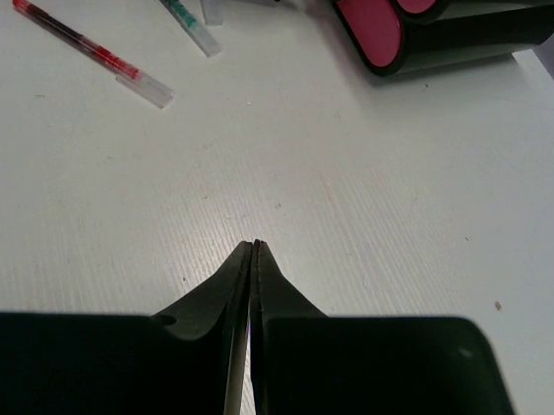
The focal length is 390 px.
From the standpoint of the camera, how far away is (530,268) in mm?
320

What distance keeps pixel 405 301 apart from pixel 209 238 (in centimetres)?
14.9

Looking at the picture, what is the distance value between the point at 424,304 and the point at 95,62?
30.8 centimetres

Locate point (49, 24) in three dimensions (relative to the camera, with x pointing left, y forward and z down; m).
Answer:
(0.174, 0.289, -0.141)

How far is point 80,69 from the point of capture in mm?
286

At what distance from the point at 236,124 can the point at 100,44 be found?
0.124 m

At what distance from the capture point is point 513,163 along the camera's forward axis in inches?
14.19

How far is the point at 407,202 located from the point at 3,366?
0.312 metres

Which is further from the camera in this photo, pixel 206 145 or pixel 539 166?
pixel 539 166

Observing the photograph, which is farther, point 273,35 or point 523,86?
point 523,86

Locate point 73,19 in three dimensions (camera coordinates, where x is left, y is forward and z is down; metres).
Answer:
(0.162, 0.301, -0.150)

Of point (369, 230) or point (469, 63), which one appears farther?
point (469, 63)

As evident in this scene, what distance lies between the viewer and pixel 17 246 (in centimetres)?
23.0

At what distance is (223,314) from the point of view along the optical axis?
7.9cm

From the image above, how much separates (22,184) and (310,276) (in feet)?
0.658

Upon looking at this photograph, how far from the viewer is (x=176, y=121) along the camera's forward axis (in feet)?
0.949

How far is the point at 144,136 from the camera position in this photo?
0.278m

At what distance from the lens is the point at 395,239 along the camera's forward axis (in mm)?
298

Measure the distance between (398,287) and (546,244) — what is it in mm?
156

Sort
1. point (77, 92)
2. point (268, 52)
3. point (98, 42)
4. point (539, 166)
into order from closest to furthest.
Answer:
point (77, 92)
point (98, 42)
point (268, 52)
point (539, 166)

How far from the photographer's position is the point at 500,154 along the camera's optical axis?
1.184ft

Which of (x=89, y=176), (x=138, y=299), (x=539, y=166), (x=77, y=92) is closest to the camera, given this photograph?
(x=138, y=299)

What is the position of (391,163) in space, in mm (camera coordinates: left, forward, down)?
(-95, 325, -37)
